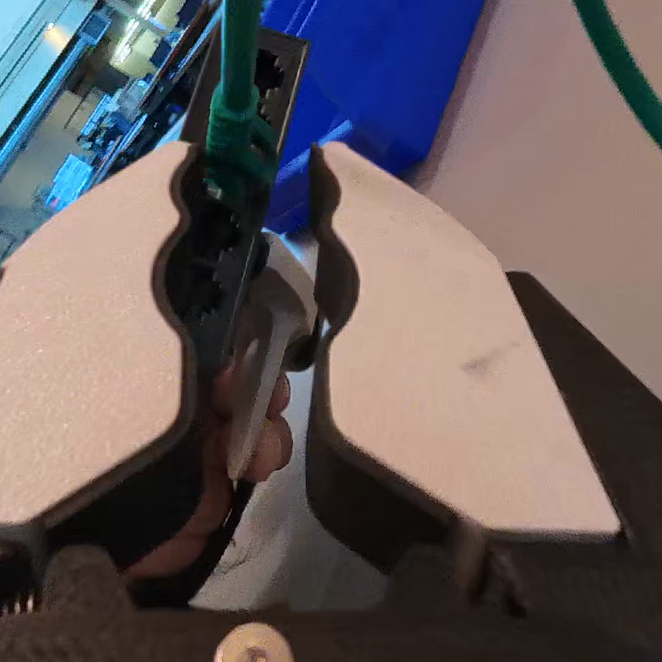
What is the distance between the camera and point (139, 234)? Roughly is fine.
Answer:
10 cm
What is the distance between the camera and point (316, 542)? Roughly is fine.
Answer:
30 cm
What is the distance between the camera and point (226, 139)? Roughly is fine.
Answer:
12 cm
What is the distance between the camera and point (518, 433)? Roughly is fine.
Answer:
8 cm
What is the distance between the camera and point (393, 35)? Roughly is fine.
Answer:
37 cm
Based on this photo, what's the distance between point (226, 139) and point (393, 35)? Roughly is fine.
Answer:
29 cm
